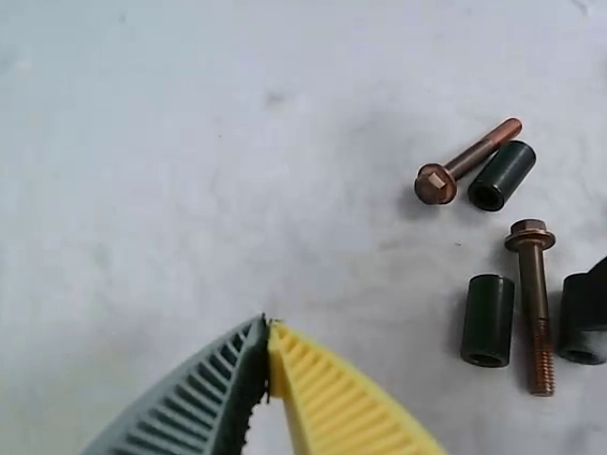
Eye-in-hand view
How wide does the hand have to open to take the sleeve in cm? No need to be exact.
roughly 2 cm

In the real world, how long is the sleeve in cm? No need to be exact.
roughly 4 cm

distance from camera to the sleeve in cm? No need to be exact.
roughly 22 cm

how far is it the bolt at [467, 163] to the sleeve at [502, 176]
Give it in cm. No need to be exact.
roughly 2 cm

